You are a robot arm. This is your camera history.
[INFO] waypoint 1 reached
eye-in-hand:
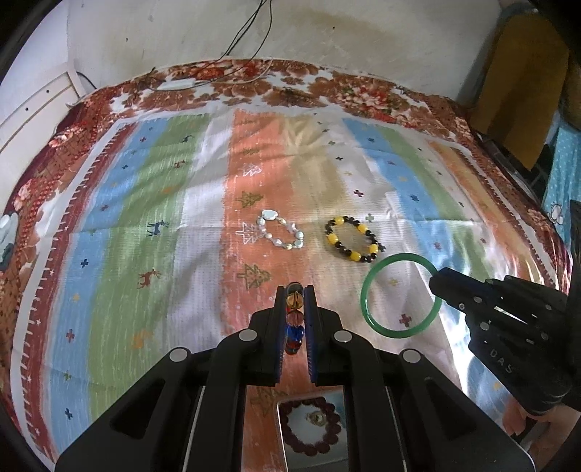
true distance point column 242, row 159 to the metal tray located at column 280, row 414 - 0.411 meters
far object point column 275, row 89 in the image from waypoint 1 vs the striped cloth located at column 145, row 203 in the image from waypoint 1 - Point column 275, row 89 in the image from waypoint 1
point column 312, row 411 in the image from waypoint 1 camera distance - 0.182 meters
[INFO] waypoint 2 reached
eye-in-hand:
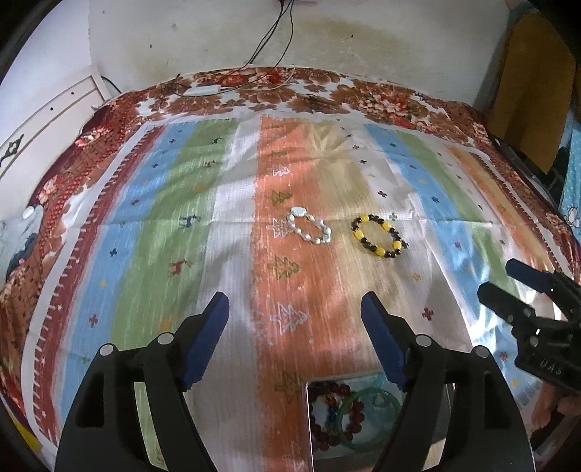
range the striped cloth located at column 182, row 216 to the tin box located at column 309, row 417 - 0.324 meters
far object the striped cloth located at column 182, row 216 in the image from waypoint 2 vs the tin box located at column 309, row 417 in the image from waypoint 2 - The striped cloth
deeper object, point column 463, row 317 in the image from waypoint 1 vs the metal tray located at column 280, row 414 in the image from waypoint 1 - Point column 463, row 317 in the image from waypoint 1
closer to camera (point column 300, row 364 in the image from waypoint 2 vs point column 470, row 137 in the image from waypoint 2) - Point column 300, row 364 in the image from waypoint 2
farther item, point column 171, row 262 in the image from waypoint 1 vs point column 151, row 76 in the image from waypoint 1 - Point column 151, row 76 in the image from waypoint 1
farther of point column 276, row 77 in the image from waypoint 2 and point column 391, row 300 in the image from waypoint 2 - Point column 276, row 77 in the image from waypoint 2
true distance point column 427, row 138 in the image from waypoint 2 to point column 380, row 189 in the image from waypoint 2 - 0.473 meters
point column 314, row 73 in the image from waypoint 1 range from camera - 0.700 meters
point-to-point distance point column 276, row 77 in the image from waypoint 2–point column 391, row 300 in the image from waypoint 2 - 0.884 meters
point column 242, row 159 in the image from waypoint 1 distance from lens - 0.401 meters
